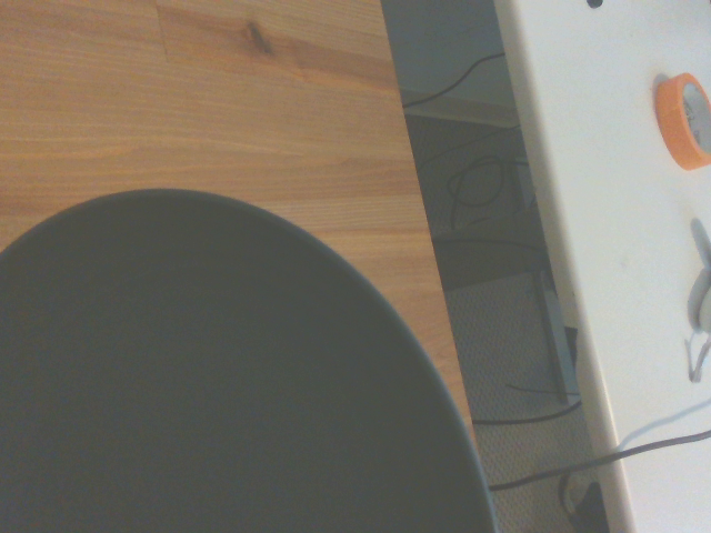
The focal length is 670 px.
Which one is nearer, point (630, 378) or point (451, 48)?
point (630, 378)

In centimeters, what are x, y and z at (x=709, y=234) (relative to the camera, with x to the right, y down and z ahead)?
(39.8, -4.4, 75.7)

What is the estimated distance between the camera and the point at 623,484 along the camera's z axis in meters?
0.538

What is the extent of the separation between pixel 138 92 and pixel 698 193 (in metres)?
0.649

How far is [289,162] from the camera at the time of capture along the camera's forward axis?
39.9cm

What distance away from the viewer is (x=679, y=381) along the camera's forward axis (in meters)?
0.636

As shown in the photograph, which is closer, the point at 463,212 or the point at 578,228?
the point at 578,228

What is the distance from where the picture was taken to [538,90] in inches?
22.72

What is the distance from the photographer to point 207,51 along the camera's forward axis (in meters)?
0.377

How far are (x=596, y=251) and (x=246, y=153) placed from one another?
345 millimetres

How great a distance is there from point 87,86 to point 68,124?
0.024 m

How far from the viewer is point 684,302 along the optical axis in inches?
26.84

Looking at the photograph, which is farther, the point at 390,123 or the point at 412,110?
the point at 412,110

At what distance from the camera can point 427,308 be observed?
454 mm

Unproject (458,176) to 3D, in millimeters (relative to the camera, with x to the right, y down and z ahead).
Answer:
(281, -262, 1782)

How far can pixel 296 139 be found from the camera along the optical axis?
16.00 inches

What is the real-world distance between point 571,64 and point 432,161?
3.613ft
